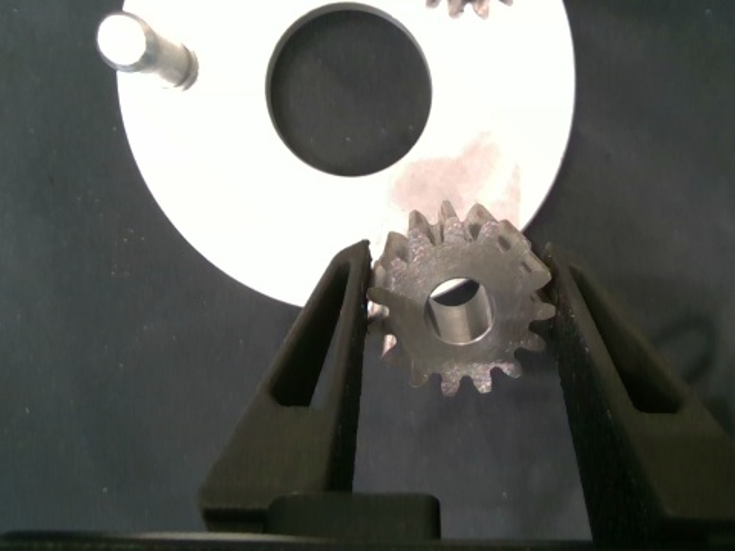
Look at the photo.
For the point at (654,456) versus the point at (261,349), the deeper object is the point at (261,349).
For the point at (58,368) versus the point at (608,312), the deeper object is the point at (58,368).
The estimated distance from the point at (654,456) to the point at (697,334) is 13.0 centimeters.
